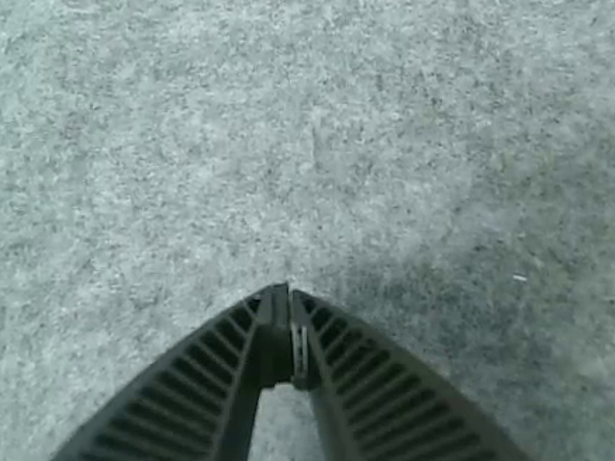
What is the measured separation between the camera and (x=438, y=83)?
0.202 metres

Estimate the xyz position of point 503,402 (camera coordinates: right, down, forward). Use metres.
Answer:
(0.050, 0.044, 0.164)

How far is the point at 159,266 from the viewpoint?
188mm

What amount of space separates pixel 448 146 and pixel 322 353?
0.104 m

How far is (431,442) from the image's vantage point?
8.9cm

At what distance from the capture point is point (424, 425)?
93 millimetres

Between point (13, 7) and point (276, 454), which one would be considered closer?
point (276, 454)

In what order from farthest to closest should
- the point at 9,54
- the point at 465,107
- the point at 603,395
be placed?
the point at 9,54
the point at 465,107
the point at 603,395

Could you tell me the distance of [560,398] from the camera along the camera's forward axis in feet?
0.535

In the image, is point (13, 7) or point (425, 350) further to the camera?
point (13, 7)

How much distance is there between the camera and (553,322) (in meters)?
0.170

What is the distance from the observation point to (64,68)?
0.722 ft

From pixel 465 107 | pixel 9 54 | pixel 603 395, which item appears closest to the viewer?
pixel 603 395

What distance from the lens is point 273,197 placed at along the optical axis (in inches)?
7.59

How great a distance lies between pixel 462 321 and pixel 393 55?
0.298 feet

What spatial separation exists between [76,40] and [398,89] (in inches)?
4.53

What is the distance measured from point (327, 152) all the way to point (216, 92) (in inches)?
1.75

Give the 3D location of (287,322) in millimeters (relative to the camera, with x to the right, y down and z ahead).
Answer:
(-4, 17, 119)

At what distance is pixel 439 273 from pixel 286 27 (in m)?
0.102

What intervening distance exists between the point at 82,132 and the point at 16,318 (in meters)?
0.062

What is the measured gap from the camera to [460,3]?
8.38 inches

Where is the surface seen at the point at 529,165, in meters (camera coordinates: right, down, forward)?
(0.067, -0.020, 0.188)

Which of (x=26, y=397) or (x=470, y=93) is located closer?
(x=26, y=397)
